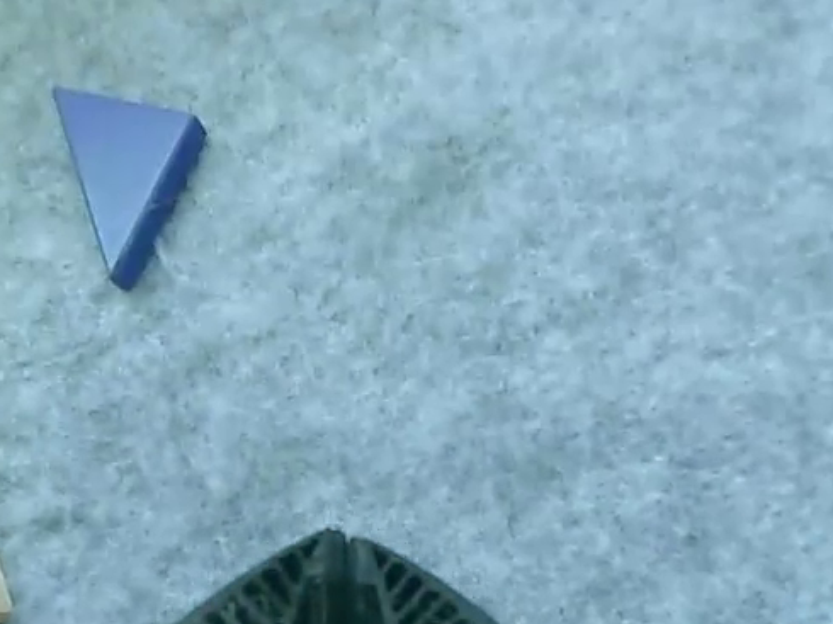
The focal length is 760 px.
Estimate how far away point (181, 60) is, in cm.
21.1
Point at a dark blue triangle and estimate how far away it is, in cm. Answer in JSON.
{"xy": [131, 160], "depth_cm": 19.1}
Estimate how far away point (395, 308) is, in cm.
17.1
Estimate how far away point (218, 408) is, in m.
0.173
